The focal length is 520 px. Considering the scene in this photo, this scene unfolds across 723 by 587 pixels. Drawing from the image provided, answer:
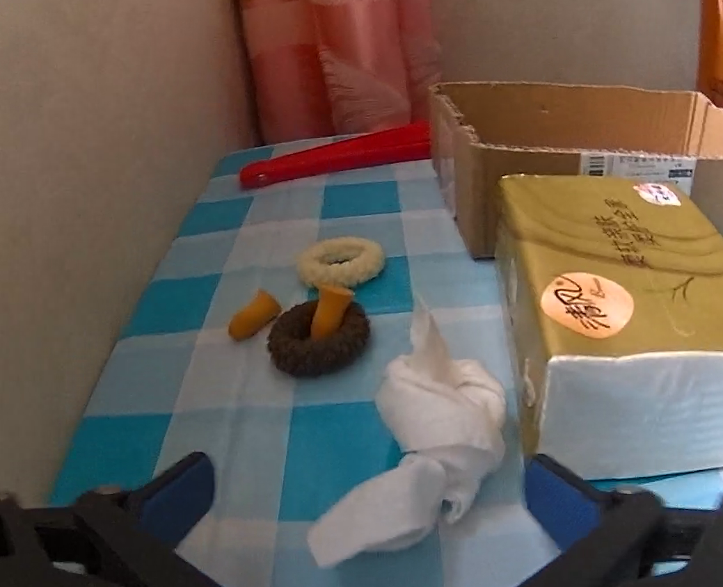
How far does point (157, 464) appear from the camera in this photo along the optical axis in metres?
0.194

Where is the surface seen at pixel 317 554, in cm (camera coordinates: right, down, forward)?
(-1.2, 7.0, 12.6)

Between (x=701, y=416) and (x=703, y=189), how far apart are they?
177mm

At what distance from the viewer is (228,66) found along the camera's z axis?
53.1 cm

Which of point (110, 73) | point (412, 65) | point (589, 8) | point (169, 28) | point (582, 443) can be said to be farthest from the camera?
point (589, 8)

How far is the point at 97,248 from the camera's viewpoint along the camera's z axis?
258 mm

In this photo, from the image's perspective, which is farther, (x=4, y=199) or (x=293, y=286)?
(x=293, y=286)

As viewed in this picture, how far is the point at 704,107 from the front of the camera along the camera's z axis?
1.085 feet

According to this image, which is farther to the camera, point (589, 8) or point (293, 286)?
point (589, 8)

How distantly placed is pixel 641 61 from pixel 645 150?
911 millimetres

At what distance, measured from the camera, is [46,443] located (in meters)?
0.192

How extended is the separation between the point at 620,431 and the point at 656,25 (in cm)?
124.2

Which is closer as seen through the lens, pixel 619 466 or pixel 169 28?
pixel 619 466

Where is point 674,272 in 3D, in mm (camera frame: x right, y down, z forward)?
(109, -9, 158)

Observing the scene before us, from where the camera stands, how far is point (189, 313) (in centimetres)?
28.0

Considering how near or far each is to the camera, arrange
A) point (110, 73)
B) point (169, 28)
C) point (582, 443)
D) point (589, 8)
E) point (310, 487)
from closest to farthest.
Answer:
1. point (582, 443)
2. point (310, 487)
3. point (110, 73)
4. point (169, 28)
5. point (589, 8)

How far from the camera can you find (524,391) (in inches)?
7.02

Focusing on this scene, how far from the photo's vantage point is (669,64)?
1.022 metres

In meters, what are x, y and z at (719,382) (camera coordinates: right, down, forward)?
(0.110, 0.025, 0.130)

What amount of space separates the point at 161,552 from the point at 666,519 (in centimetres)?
8.9

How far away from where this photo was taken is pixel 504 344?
23.0 centimetres

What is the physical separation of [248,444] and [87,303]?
0.122 metres

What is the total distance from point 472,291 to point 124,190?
0.705 feet
